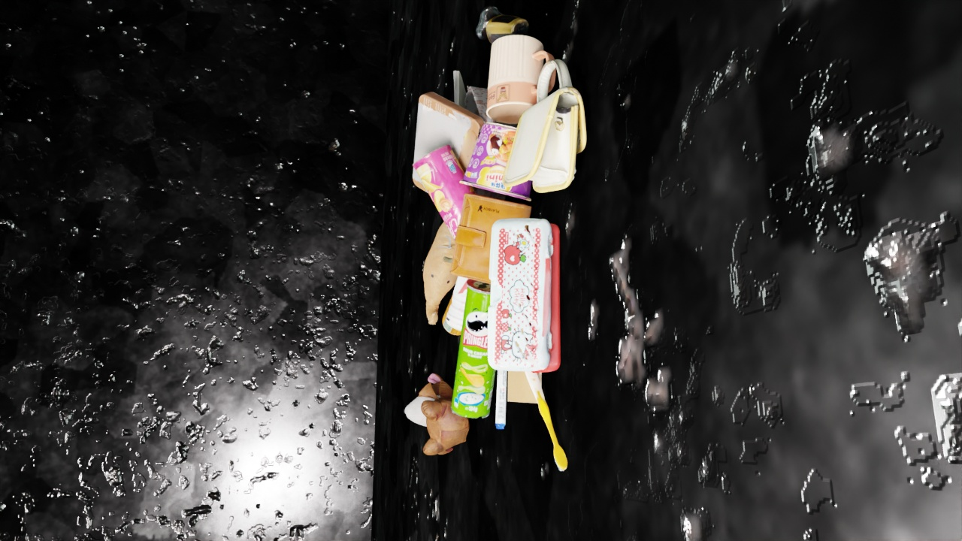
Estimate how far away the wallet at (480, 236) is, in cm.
106.2
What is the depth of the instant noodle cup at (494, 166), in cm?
103.3
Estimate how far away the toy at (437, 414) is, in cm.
139.8
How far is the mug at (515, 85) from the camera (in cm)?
100.8
